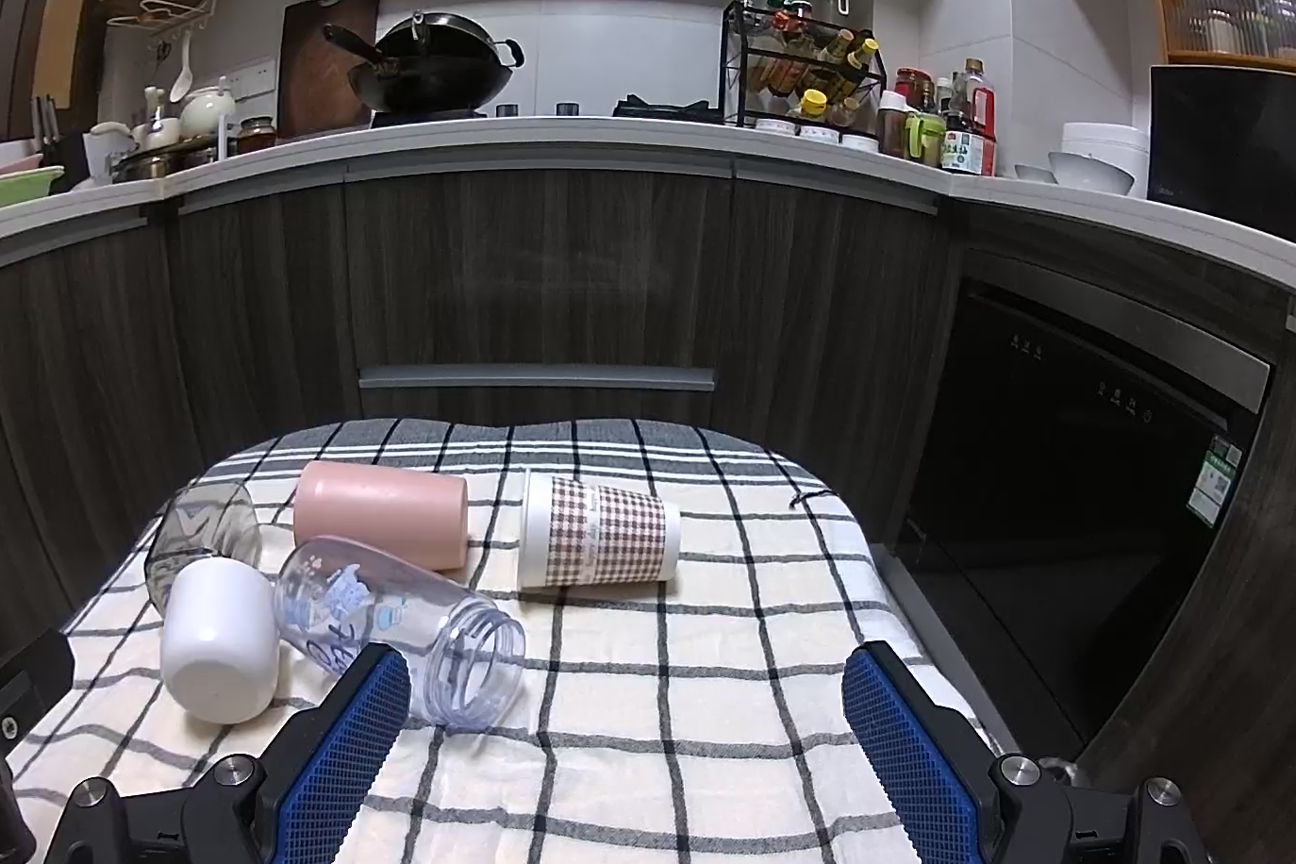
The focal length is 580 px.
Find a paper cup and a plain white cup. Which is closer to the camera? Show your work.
Paper cup: at (582, 532), depth ~ 33.0 cm
Plain white cup: at (221, 639), depth ~ 21.6 cm
Depths: 21.6 < 33.0
Closer to the camera: plain white cup
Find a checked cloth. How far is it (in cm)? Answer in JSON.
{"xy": [672, 860], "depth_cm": 20.3}
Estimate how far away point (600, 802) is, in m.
0.228
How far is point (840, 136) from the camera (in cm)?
98.6
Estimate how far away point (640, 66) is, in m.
1.130
